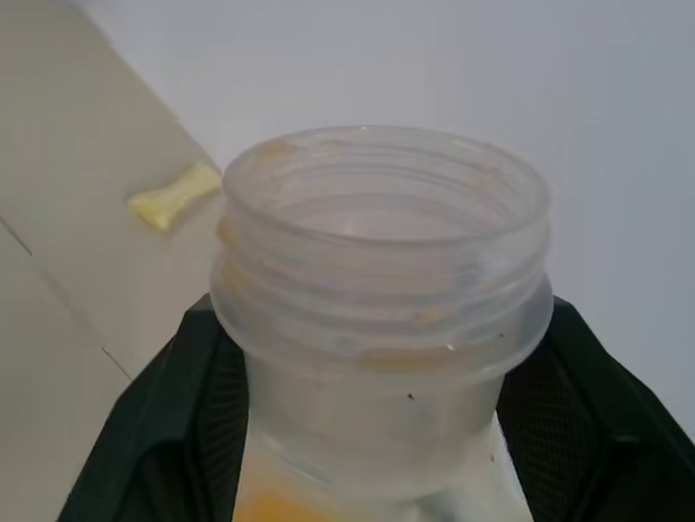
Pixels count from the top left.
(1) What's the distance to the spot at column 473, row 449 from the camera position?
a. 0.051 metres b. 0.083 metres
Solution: b
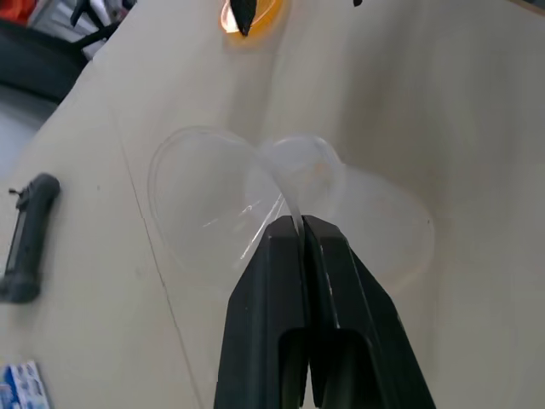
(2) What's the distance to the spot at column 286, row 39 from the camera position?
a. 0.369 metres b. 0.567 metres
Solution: a
